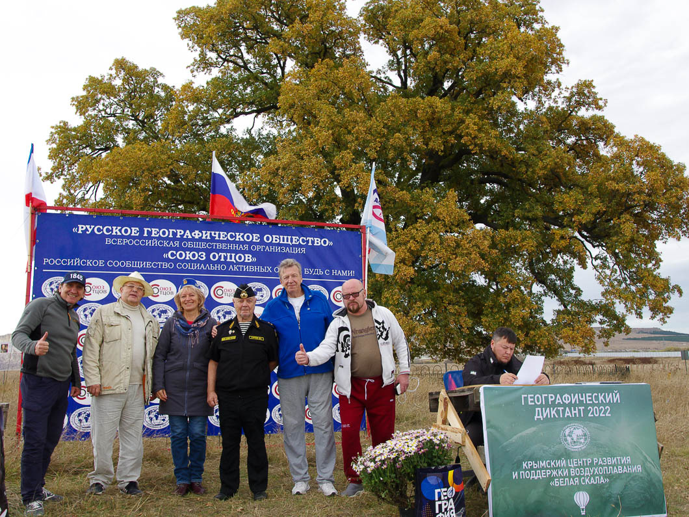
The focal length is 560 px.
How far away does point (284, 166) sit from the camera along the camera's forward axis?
12.7 metres

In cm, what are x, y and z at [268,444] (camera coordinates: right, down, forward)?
(-96, 234, 701)

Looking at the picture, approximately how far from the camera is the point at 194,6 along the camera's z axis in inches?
667

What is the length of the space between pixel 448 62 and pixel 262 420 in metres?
12.0

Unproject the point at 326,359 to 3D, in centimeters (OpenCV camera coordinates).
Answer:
(-15, 86, 477)

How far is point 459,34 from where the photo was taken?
48.6 feet

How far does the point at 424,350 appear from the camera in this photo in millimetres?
13098

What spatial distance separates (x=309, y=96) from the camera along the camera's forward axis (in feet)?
43.9

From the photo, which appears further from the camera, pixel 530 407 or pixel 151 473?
pixel 151 473

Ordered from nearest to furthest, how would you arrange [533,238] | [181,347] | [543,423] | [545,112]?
[543,423] → [181,347] → [533,238] → [545,112]

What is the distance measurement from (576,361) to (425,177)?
21217 millimetres

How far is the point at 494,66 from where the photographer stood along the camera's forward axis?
13.3 meters

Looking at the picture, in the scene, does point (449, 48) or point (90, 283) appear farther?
point (449, 48)

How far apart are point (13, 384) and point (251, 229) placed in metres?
10.0

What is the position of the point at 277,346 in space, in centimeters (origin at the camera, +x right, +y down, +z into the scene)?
(-60, 78, 494)

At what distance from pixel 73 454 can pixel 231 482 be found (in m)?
2.32

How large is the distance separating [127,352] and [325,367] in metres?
1.72

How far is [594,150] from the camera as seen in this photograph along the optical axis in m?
14.9

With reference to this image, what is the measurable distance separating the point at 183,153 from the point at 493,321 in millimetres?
9024

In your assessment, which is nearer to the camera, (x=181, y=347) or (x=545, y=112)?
(x=181, y=347)

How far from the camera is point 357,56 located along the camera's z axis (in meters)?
14.5

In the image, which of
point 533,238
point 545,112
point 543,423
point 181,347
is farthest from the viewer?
point 545,112

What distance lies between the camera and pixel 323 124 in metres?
13.0
